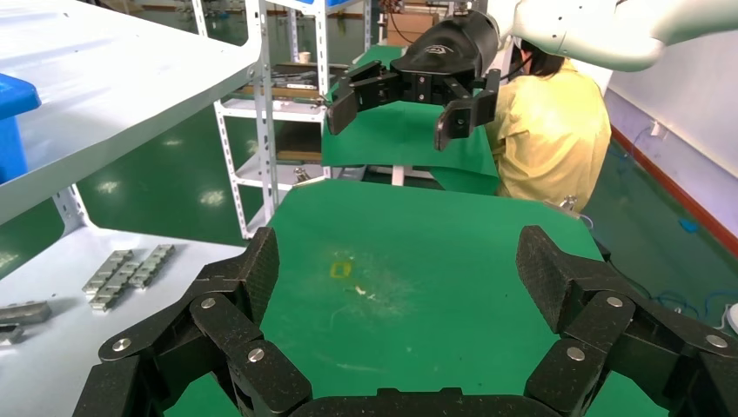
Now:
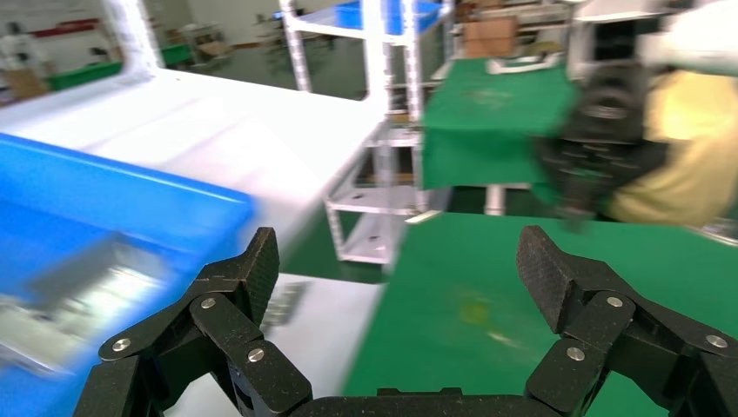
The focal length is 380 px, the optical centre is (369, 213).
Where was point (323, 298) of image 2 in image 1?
[195, 260]
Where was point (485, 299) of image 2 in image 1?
[352, 256]
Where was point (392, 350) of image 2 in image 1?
hidden
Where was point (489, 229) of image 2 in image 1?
[370, 195]
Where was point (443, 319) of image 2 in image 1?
[307, 274]
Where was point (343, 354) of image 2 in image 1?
hidden
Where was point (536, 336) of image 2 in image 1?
[394, 289]
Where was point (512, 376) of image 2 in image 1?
[366, 326]
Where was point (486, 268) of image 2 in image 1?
[359, 229]
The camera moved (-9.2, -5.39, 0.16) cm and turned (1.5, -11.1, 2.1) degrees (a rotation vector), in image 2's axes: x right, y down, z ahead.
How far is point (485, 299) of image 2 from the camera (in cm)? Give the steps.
Match in image 1: (352, 256)
Lens distortion: small
Without the rotation = (352, 256) rotated by (-1.5, 11.1, -2.1) degrees = (428, 266)
Disparity in x = 428 - 485 = -57 px
Pixels from centre = 428 - 369 = 59 px
Depth = (focal length * move right - pixels from centre * move ahead) / disparity = (380 * (-9.2) - 59 * 0.16) / (-57) = (-3496 - 9.44) / (-57) = -3505.44 / (-57) = 61.5 cm
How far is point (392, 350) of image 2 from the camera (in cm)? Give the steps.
Match in image 1: hidden, so can't triangulate
Estimated depth ≈ 54.9 cm
